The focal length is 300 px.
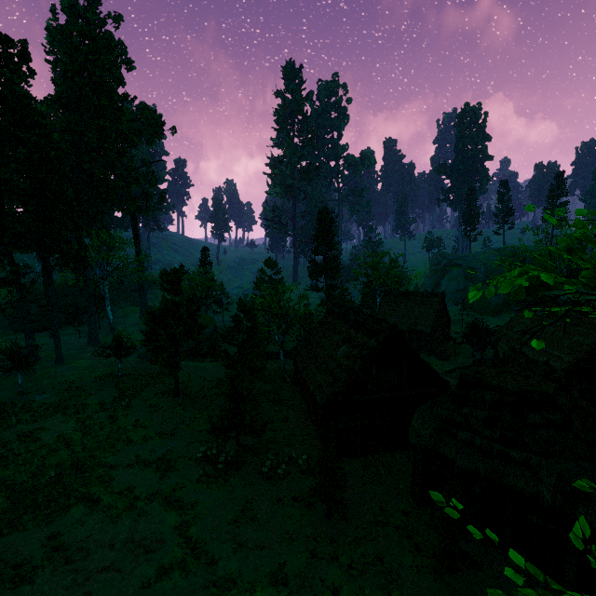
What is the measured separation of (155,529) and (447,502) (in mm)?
12740

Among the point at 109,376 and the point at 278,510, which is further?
the point at 109,376

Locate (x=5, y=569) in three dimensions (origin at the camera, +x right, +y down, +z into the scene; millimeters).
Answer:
(-11586, 10739, 11789)

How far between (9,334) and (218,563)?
56.6m

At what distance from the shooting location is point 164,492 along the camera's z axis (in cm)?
1575

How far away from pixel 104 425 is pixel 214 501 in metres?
11.3

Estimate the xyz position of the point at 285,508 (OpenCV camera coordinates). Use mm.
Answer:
(-625, 10484, 14812)

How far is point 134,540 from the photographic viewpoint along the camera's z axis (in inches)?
515

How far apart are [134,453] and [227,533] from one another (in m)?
9.18

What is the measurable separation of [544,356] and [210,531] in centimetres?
2852

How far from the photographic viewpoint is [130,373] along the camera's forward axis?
33156 millimetres

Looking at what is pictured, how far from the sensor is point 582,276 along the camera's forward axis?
17.0ft

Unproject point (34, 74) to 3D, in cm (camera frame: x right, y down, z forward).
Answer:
(-3018, -2569, 3419)

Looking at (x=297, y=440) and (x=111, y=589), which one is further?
(x=297, y=440)

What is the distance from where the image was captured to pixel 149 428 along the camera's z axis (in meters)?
21.7

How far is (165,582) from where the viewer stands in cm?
1136

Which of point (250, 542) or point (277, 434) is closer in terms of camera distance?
point (250, 542)

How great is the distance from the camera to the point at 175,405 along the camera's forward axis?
2420 centimetres

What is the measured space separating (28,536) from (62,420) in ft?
34.5

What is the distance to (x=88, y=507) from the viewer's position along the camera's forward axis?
14750 millimetres

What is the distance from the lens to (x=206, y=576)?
11.6 metres

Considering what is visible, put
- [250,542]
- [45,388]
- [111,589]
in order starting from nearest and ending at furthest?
[111,589], [250,542], [45,388]

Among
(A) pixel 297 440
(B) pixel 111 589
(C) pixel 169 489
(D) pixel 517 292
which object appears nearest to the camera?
(D) pixel 517 292
